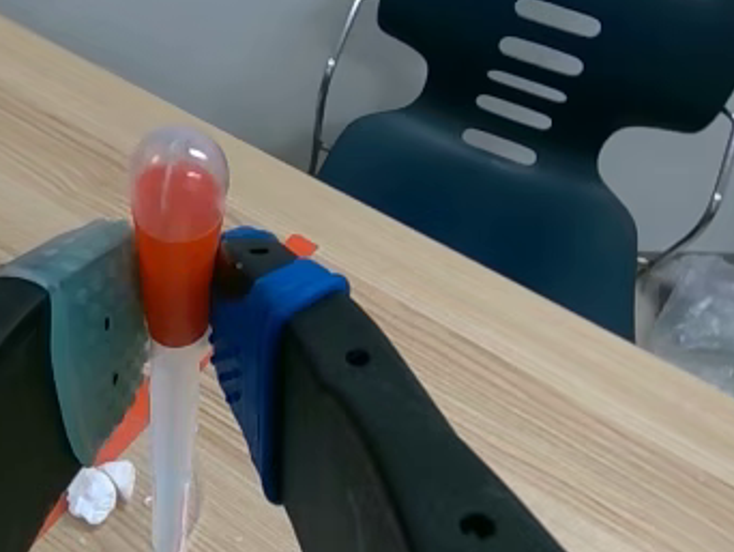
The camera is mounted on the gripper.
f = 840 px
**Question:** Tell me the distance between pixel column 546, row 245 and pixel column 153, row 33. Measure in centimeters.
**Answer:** 62.1 centimeters

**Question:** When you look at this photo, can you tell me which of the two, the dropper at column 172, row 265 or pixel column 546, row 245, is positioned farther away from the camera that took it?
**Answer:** pixel column 546, row 245

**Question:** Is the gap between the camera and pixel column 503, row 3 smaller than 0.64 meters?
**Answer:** no

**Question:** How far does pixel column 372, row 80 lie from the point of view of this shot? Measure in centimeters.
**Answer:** 126.0 centimeters

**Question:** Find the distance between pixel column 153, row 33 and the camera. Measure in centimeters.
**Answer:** 117.0 centimeters

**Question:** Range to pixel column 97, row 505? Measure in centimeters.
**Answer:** 38.1 centimeters

